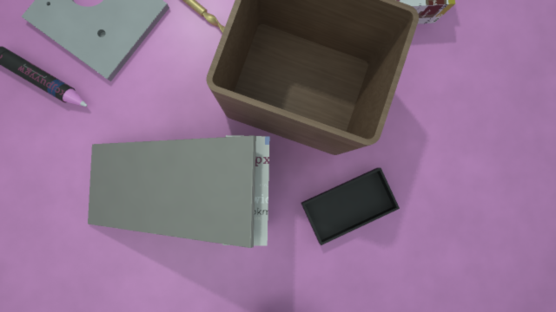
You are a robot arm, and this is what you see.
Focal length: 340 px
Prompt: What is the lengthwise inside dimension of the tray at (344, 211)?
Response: 0.089 metres

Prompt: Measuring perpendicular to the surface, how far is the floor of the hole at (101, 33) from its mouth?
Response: 0.006 metres

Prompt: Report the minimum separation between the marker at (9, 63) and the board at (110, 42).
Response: 0.028 metres

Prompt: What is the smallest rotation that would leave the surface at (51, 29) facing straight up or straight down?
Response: 0°

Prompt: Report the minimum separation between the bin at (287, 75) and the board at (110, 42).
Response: 0.096 metres

